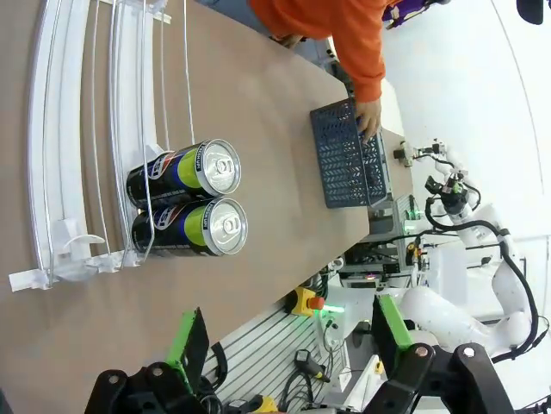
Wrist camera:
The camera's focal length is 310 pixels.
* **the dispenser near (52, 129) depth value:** 27.3 centimeters
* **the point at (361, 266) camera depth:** 269.3 centimeters
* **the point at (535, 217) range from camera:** 289.9 centimeters
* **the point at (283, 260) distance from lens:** 64.3 centimeters
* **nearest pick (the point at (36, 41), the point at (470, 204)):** The point at (36, 41)
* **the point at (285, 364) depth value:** 83.8 centimeters
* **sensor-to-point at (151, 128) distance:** 39.6 centimeters
